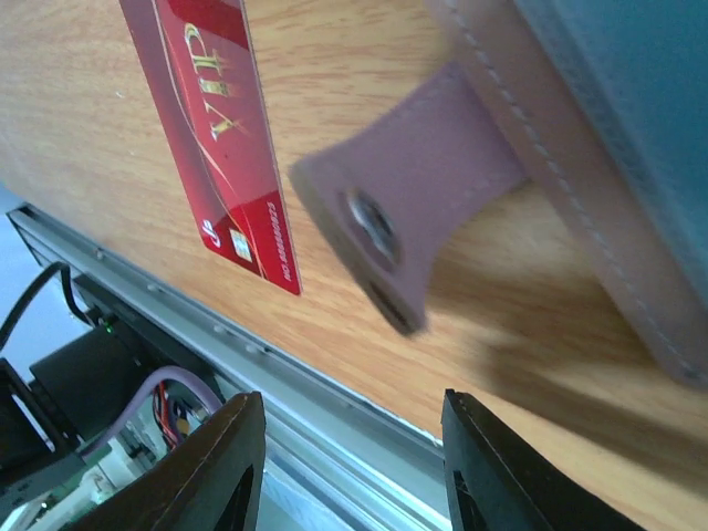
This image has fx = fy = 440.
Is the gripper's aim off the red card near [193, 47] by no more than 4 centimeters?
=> No
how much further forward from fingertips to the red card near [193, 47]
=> Roughly 4.9 centimeters
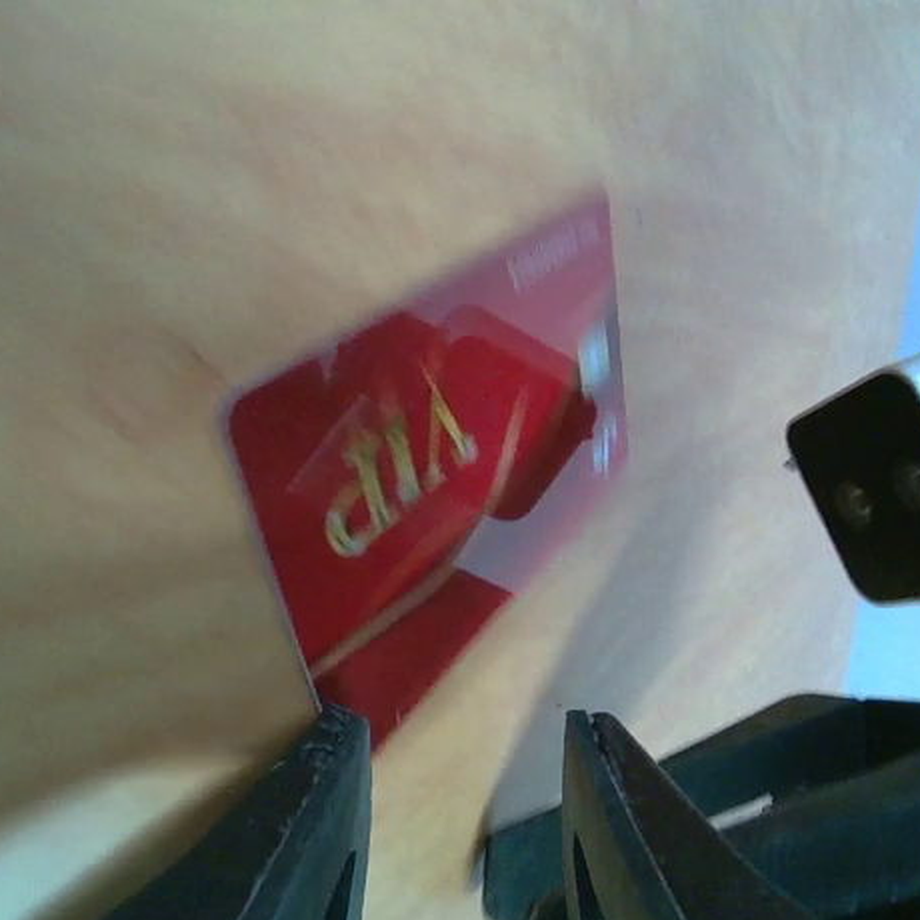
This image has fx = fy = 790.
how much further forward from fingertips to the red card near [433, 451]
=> Roughly 2.6 centimeters
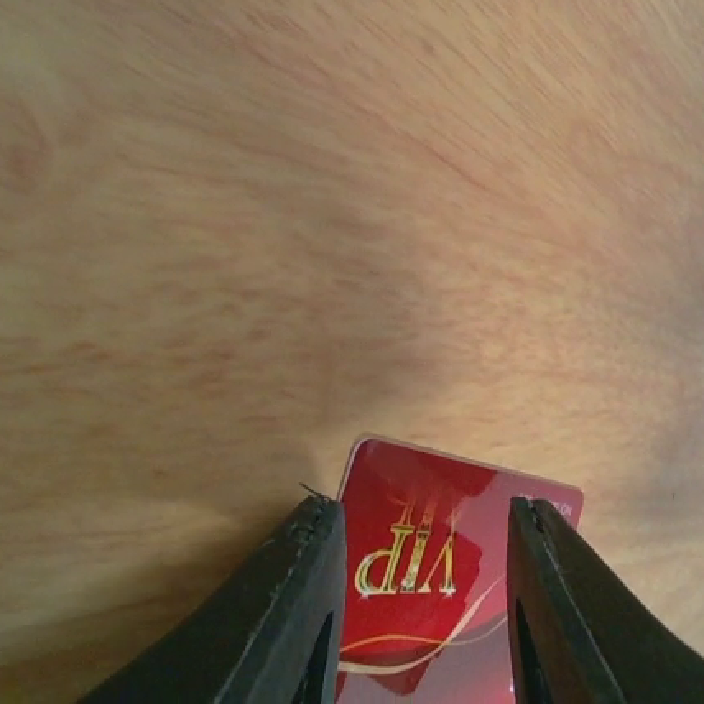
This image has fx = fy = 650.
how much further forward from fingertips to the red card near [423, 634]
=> Roughly 0.9 centimeters
